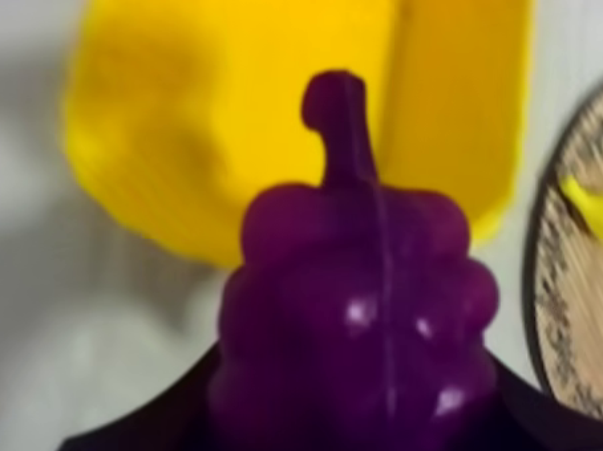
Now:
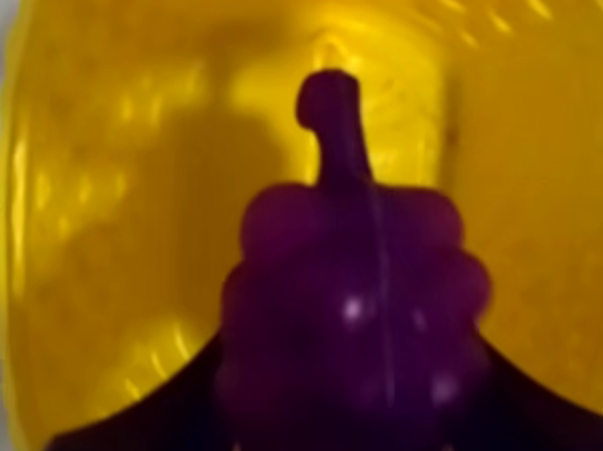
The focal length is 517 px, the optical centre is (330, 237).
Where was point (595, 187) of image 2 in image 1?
[501, 1]
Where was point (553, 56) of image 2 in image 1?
out of view
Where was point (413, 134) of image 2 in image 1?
[378, 8]
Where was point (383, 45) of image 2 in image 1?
out of view
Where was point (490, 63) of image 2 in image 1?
out of view
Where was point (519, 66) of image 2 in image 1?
out of view
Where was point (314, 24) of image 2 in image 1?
out of view
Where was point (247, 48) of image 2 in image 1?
out of view
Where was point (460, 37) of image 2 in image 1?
out of view
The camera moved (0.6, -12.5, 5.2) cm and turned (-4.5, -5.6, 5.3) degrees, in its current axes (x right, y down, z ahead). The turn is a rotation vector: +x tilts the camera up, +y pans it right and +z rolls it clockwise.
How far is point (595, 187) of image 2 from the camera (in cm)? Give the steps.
In image 1: (501, 1)
Lens distortion: too large to triangulate
Depth by eye ≈ 15.3 cm
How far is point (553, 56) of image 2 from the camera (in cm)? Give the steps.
In image 1: out of view, so can't triangulate
Depth by eye ≈ 16.8 cm
